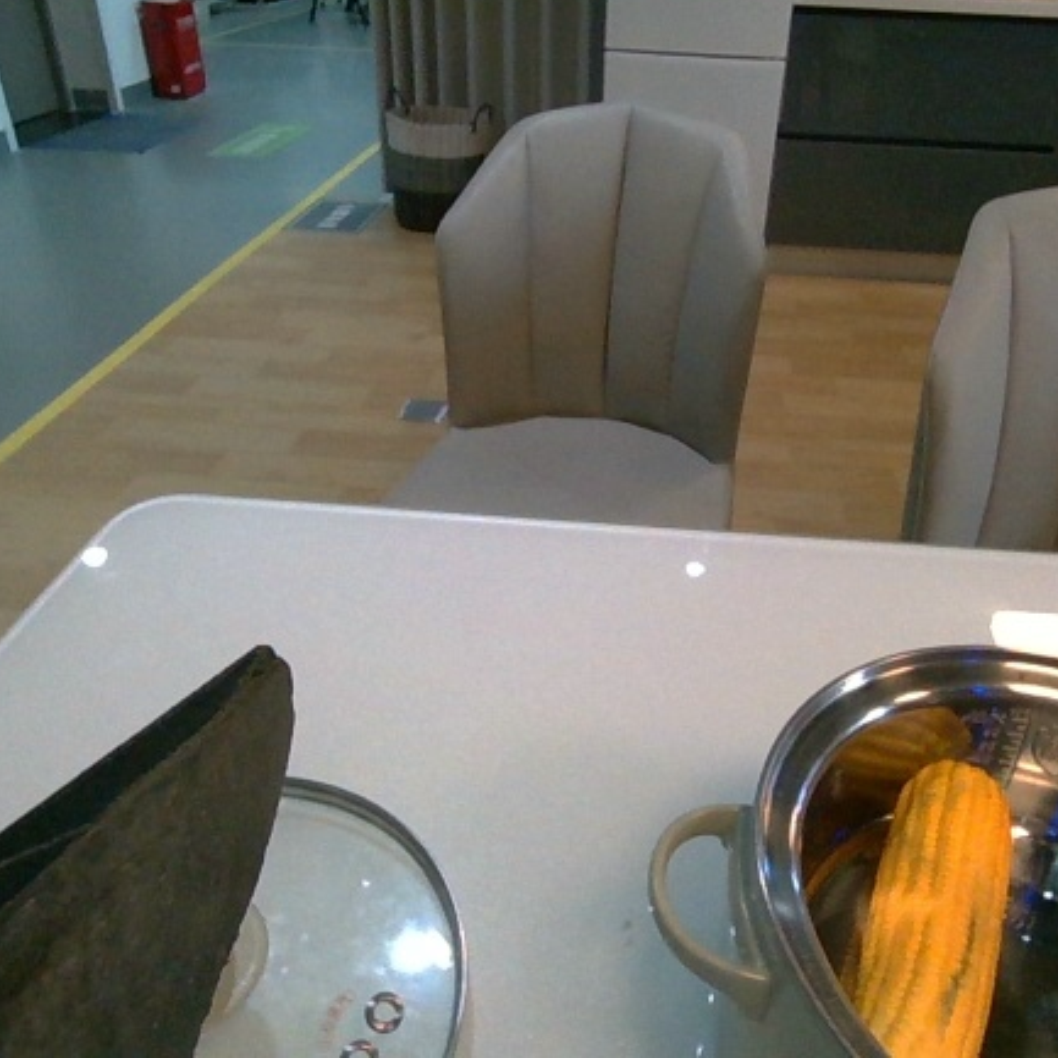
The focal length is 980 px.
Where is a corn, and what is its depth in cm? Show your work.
Location: (929, 941)
Edge pixels: (871, 899), (1000, 923)
Size in pixels = sqrt((1000 - 871)**2 + (923 - 899)**2) = 131 px
True size ~ 4.9 cm
Distance from the camera = focal length * true size / size in pixels = 980 * 4.9 / 131 = 36.7 cm
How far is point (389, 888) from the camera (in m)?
0.48
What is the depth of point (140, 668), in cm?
62.7
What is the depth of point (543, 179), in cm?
141.5
